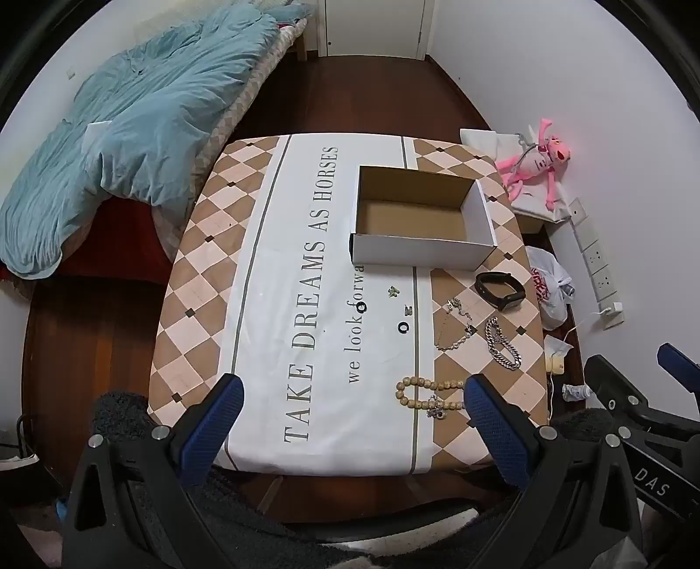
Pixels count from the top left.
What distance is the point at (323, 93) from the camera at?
Approximately 51.6 in.

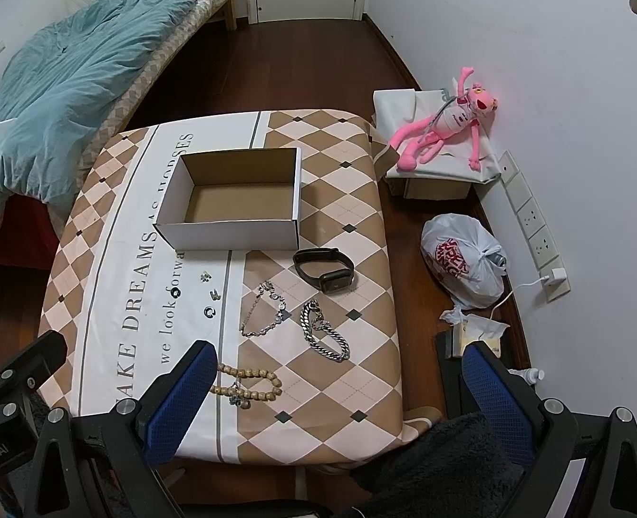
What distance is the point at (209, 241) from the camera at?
Approximately 14.3 in.

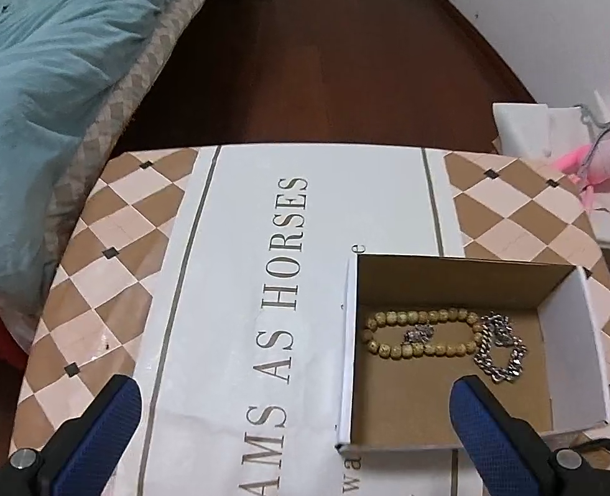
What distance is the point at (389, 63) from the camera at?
Approximately 53.4 in.

